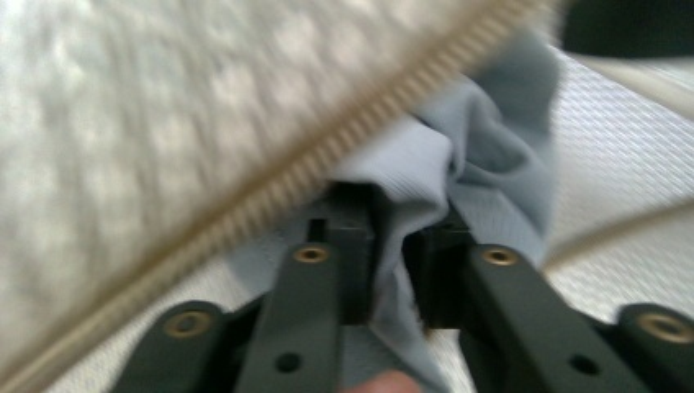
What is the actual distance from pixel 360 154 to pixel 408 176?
0.044ft

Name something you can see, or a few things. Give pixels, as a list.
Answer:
- beige zip (328, 156)

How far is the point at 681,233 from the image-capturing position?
0.461ft

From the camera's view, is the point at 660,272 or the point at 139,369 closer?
the point at 139,369

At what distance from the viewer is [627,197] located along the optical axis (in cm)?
14.9

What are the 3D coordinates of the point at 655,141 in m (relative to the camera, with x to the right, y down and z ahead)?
(0.139, -0.025, 0.159)

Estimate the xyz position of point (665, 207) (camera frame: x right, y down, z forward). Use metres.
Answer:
(0.132, 0.004, 0.146)

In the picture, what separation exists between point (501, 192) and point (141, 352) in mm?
121

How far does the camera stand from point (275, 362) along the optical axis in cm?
5.0

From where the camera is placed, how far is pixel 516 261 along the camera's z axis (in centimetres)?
7.5

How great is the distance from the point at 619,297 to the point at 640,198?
0.153 feet

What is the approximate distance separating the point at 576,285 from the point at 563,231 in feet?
0.065

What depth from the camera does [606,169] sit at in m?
0.155

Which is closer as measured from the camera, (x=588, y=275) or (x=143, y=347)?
(x=143, y=347)

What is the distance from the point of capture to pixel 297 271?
72 mm

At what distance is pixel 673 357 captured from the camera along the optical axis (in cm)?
5.1

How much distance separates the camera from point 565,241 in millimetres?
129
